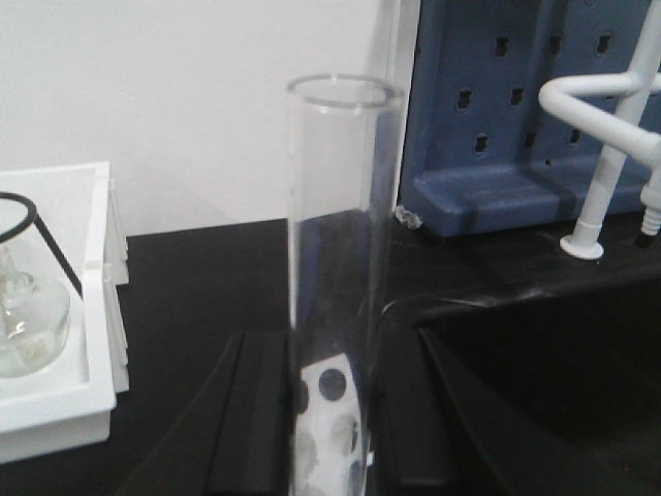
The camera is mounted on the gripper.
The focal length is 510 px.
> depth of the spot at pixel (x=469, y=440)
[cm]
approx. 7.2 cm
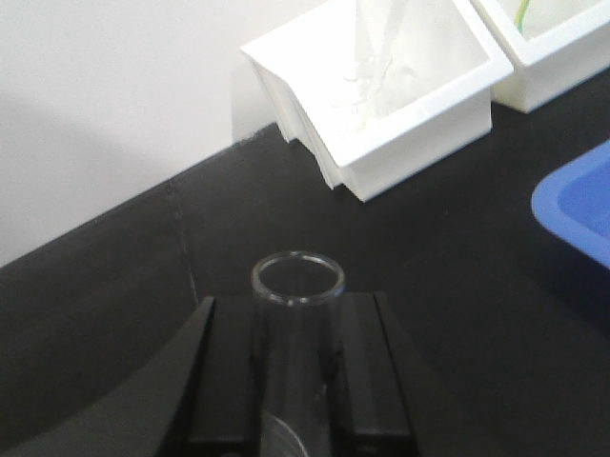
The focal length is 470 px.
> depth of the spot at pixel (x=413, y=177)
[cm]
approx. 40.0 cm
